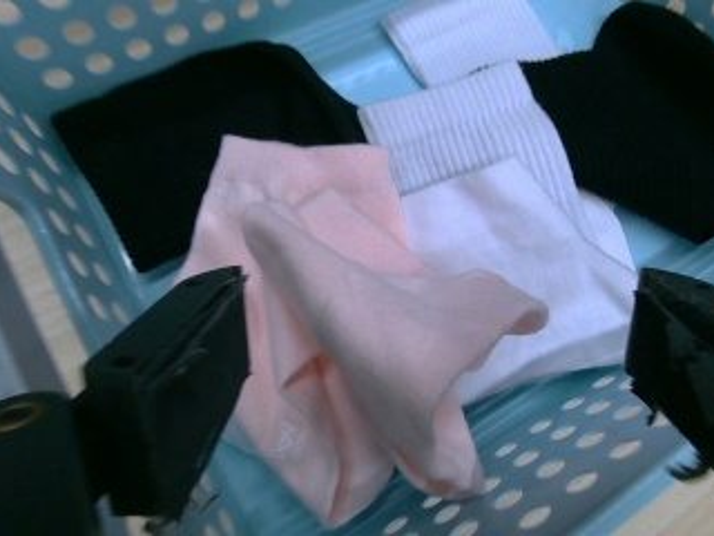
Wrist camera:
| straight-line distance the pink sock @ 351,324 to point 52,188 (centimeters) | 11.5 |
| the pink sock @ 351,324 distance to camera (centimeters) | 12.0 |
| distance from camera to point 485,465 (centimeters) | 16.2 |
| estimated 3D distance, point 630,121 to point 485,465 (centimeters) | 14.9 |
